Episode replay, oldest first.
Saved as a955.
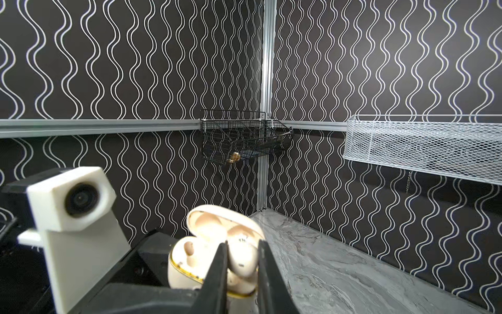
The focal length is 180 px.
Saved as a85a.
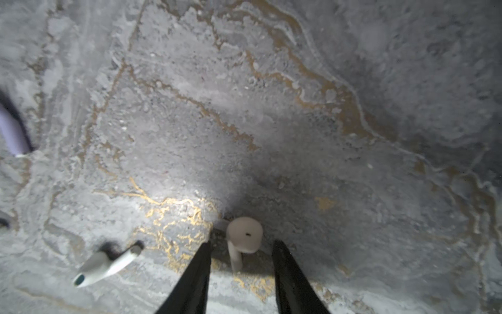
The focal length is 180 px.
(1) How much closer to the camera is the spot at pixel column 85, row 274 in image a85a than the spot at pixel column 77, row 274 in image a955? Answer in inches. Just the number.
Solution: 1.0
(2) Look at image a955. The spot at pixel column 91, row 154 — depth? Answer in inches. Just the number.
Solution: 16.1
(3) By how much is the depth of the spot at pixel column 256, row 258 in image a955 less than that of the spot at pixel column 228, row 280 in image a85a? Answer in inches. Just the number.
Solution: 0.8
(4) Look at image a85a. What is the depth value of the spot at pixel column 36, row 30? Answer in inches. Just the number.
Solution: 3.3
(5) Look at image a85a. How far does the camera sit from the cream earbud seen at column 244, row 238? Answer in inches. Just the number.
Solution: 3.6
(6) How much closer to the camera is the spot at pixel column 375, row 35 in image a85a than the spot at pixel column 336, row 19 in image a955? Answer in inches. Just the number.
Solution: 21.2
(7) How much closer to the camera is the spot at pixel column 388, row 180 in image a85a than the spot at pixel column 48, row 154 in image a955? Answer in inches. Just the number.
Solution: 10.7
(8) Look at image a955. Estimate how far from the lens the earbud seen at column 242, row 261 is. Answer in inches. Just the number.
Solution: 3.0
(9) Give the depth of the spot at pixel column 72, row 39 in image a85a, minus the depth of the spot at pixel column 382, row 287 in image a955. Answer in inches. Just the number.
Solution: -15.1
